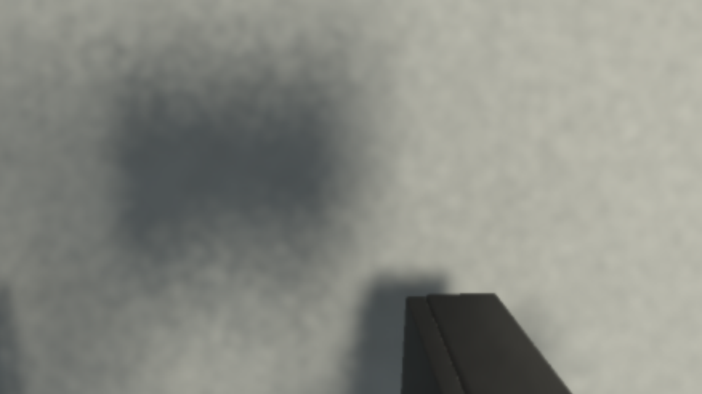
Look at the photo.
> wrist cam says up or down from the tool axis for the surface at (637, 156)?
up
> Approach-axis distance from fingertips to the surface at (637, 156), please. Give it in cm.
1.5
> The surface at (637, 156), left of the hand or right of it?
right
